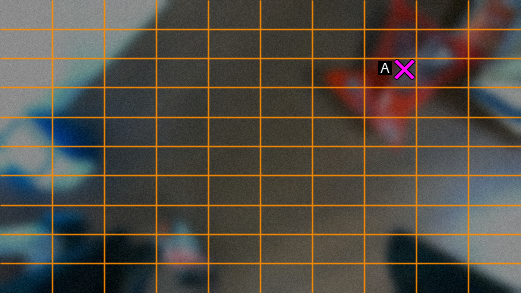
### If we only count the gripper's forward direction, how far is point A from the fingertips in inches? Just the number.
8.8

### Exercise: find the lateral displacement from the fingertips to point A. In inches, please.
right by 6.2

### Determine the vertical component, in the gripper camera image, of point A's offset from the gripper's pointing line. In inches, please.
up by 1.1

